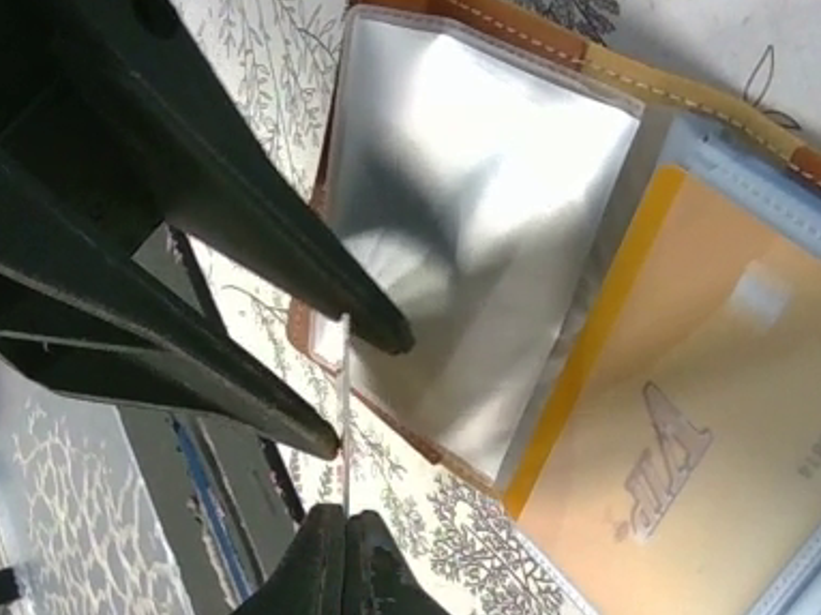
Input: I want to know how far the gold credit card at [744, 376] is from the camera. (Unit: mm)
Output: Approximately 150 millimetres.
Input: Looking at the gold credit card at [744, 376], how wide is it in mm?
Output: 53 millimetres or so.
